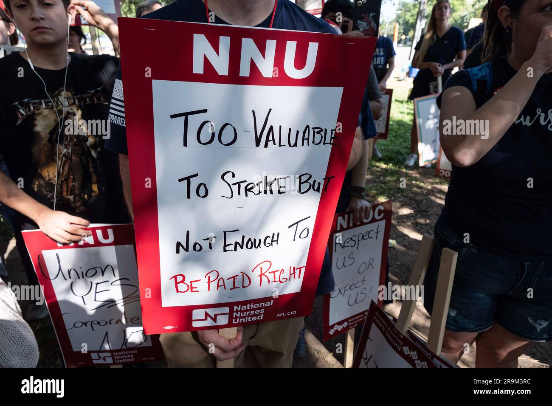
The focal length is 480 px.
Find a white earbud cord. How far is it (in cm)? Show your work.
Position in the image: (53, 104)
Opposite edges: (54, 210), (69, 18)
Apparent size = √((69 - 54)² + (210 - 18)²) = 193 px
Real size ≈ 57.3 cm
Depth = focal length × real size / apparent size = 480 × 57.3 / 193 = 142.5 cm
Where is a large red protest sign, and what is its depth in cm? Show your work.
Position in the image: (235, 166)
Opposite edges: (211, 327), (253, 29)
Apparent size = √((253 - 211)² + (327 - 29)²) = 301 px
Real size ≈ 57.9 cm
Depth = focal length × real size / apparent size = 480 × 57.9 / 301 = 92.3 cm
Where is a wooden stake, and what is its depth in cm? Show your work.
Position in the image: (441, 300)
Opposite edges: (434, 352), (449, 249)
Apparent size = √((449 - 434)² + (352 - 249)²) = 104 px
Real size ≈ 24.3 cm
Depth = focal length × real size / apparent size = 480 × 24.3 / 104 = 112.2 cm
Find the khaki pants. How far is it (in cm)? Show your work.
Position in the image: (254, 341)
Opposite edges: (165, 353), (296, 340)
Apparent size = √((296 - 165)² + (353 - 340)²) = 132 px
Real size ≈ 32.7 cm
Depth = focal length × real size / apparent size = 480 × 32.7 / 132 = 118.9 cm
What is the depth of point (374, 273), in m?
1.704
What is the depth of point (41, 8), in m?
1.371
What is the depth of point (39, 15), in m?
1.366
